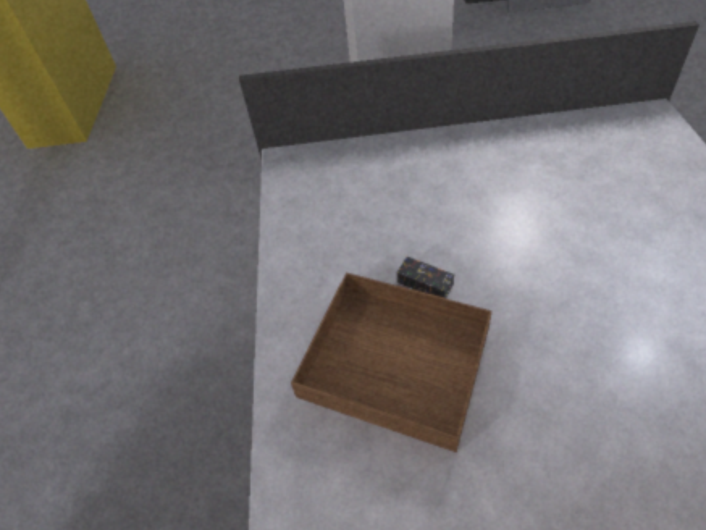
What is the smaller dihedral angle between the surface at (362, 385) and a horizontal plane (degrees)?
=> 0°
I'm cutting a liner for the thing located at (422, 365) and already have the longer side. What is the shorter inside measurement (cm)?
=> 24 centimeters
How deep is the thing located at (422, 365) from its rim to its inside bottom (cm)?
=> 5 centimeters
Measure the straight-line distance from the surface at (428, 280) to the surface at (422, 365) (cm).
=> 18 centimeters
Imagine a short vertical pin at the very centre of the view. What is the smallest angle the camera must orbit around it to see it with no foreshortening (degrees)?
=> 51°
